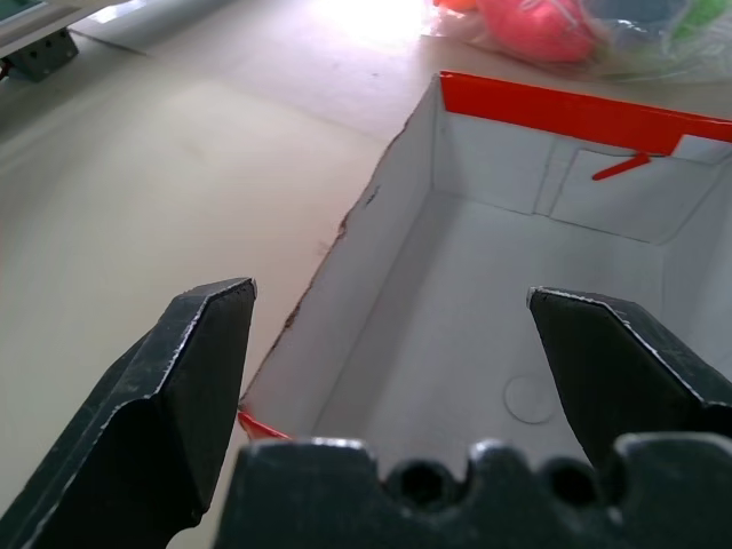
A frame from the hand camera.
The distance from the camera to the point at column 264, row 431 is 135 mm.
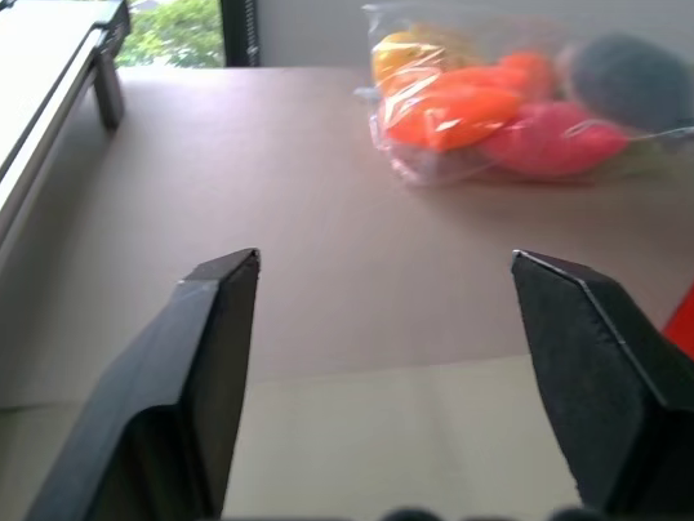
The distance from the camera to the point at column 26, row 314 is 232 mm.
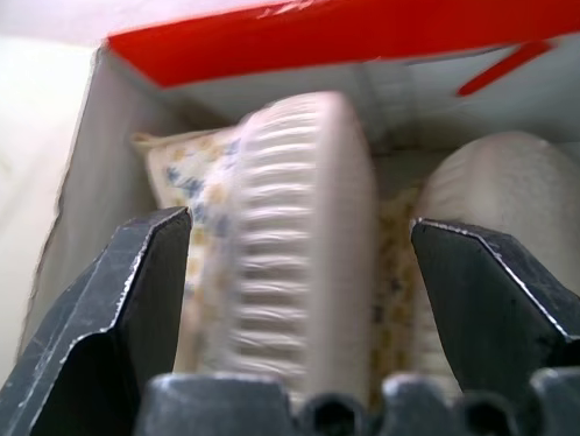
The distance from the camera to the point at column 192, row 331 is 108 mm.
